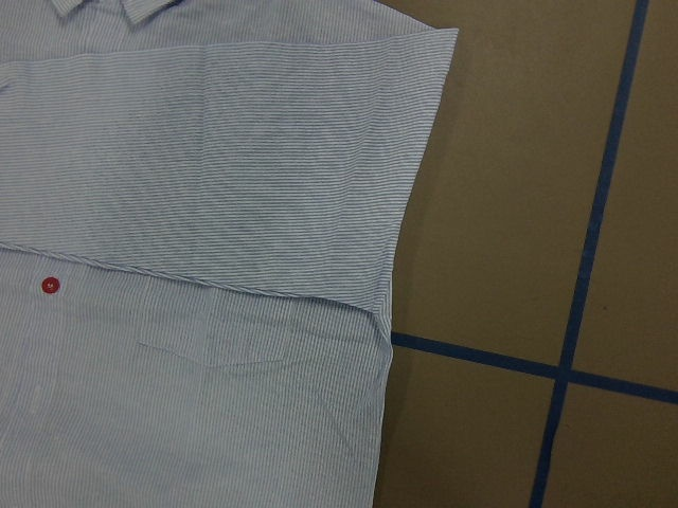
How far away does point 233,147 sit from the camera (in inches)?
14.79

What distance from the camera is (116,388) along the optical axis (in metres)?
0.364

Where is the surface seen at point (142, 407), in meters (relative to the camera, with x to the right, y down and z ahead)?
(-0.147, 0.115, 0.363)

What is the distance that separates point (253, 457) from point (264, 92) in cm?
27.8

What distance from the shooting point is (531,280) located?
378 millimetres

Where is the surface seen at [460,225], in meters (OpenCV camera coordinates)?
(0.093, -0.021, 0.379)

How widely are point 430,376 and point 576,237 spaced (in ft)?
0.512

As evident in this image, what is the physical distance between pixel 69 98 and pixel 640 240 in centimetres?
45.5

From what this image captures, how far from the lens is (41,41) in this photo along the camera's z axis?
1.252 feet

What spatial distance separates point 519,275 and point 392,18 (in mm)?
223

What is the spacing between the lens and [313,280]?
0.368 m

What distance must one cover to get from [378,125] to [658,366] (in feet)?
0.934

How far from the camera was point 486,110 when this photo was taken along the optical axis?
38.2 centimetres

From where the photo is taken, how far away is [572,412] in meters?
0.375

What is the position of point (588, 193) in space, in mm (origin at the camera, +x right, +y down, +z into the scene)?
(193, -46, 380)

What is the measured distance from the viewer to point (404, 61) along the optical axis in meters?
0.377

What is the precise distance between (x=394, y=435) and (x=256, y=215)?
0.198m

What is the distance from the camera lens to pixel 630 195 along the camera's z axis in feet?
1.248
